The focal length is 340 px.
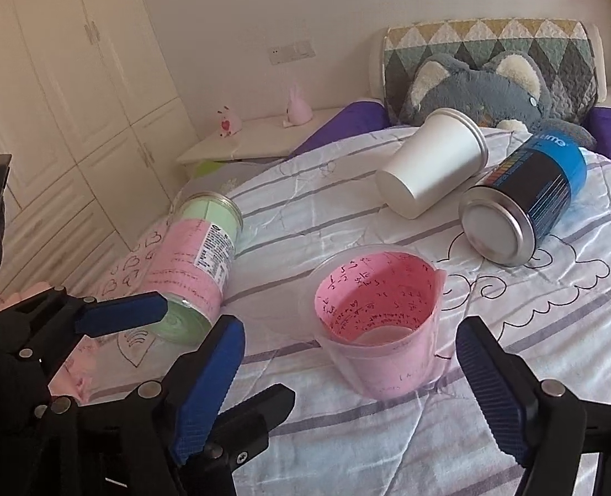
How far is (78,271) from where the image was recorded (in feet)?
5.307

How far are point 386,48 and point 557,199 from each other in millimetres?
988

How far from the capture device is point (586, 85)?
1.974 feet

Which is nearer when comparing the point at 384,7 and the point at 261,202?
the point at 261,202

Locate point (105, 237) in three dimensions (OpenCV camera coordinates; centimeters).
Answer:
(-116.7, -4.7, 173.6)

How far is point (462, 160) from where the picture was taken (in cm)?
26.8

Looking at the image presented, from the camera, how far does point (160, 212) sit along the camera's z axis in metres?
2.008

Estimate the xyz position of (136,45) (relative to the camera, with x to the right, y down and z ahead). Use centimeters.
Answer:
(-107.0, -118.7, 160.7)

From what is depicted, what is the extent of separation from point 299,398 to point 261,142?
1.305 m

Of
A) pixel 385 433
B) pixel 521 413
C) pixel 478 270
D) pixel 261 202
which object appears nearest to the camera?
pixel 521 413

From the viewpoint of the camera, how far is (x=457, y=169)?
0.269 metres

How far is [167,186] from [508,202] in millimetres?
2122

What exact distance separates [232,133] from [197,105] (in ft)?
1.669

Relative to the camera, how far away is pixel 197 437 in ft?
0.254

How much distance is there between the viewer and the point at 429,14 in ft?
2.997

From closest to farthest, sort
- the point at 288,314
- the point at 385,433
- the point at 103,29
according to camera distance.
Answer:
the point at 385,433 < the point at 288,314 < the point at 103,29

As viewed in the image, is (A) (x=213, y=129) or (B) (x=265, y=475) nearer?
(B) (x=265, y=475)

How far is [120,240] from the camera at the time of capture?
1.818m

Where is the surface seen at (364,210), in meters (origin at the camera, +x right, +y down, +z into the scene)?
(0.056, -0.036, 0.325)

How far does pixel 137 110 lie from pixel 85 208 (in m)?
0.649

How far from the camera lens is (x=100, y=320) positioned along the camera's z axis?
0.159m

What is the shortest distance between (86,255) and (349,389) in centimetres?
193.8

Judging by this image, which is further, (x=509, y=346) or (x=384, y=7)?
(x=384, y=7)
